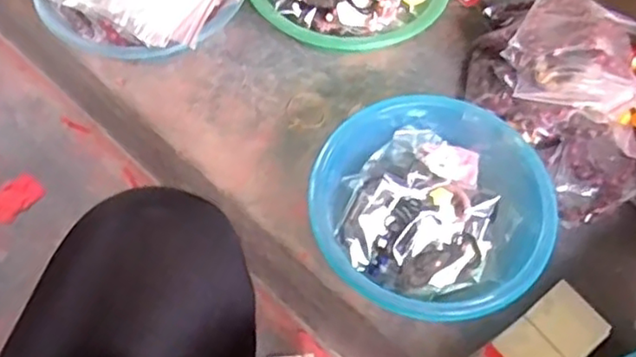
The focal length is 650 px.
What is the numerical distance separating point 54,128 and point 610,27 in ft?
2.385

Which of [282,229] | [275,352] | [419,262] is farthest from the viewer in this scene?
[275,352]

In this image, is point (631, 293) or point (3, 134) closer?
point (631, 293)

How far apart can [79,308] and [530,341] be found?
41.6 cm

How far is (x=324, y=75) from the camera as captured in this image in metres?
0.758

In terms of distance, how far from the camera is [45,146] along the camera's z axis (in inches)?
35.98

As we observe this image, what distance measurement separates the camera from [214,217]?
0.442 metres

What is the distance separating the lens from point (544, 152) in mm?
699

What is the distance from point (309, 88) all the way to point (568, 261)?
0.334 metres

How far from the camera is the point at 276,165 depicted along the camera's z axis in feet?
2.306

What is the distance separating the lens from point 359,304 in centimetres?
64.1

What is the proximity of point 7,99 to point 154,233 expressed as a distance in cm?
64.8

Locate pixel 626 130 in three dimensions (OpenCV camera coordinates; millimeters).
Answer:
(326, -51, 690)

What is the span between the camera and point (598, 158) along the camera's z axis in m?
0.694

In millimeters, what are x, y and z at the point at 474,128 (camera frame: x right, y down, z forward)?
(171, -55, 717)

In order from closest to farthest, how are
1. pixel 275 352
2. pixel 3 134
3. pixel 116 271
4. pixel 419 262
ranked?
1. pixel 116 271
2. pixel 419 262
3. pixel 275 352
4. pixel 3 134

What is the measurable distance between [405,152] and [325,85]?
151 millimetres

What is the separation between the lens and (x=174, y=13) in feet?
2.240

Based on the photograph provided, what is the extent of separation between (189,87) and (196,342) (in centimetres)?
40.6

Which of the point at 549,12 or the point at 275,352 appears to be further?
the point at 275,352

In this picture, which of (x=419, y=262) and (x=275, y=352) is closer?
(x=419, y=262)

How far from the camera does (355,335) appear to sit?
67.0 cm

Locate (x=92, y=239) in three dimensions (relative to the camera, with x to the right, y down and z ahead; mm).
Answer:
(-144, 39, 416)
